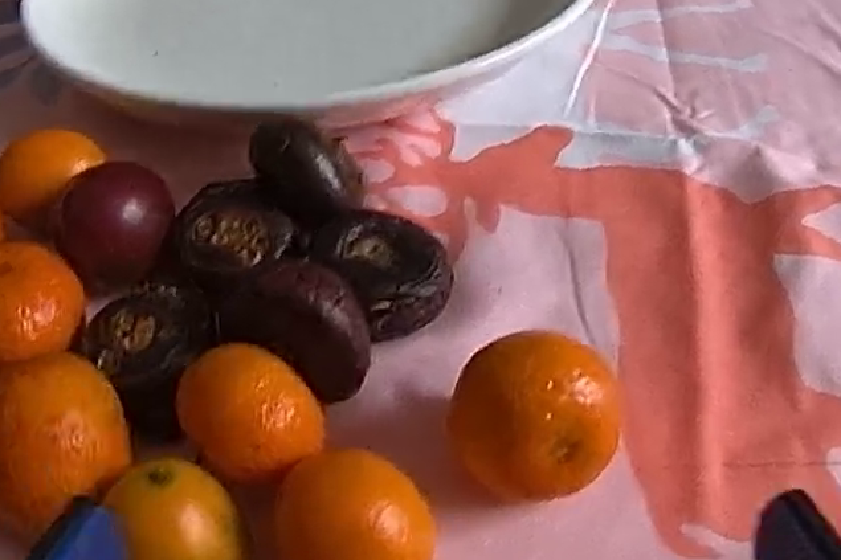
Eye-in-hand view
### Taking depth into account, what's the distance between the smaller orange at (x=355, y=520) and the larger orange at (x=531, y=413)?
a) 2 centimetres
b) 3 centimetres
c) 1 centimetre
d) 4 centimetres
d)

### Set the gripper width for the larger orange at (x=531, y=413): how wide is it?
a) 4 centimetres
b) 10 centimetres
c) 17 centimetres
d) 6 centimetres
a)

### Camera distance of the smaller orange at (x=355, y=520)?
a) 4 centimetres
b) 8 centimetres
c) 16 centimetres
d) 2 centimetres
c)

